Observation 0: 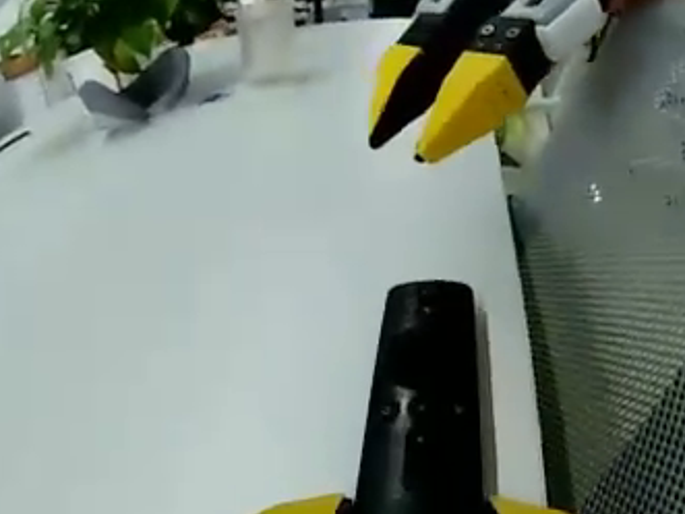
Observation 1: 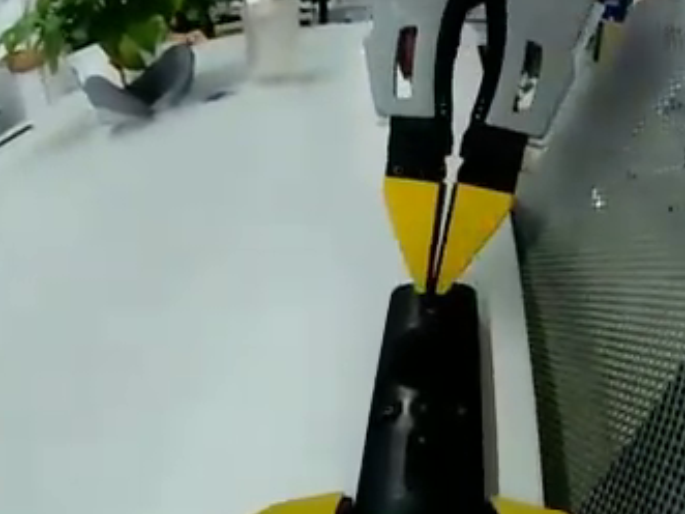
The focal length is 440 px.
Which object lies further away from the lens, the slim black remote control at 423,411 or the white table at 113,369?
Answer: The white table
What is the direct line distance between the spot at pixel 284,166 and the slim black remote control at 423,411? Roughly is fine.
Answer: 26cm
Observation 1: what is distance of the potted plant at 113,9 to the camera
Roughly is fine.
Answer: 49cm
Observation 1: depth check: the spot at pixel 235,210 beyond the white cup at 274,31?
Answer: No
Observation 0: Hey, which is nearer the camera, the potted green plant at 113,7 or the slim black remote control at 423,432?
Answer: The slim black remote control
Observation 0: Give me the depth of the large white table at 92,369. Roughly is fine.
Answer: 19cm
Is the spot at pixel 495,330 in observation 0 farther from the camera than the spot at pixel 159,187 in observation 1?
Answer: No
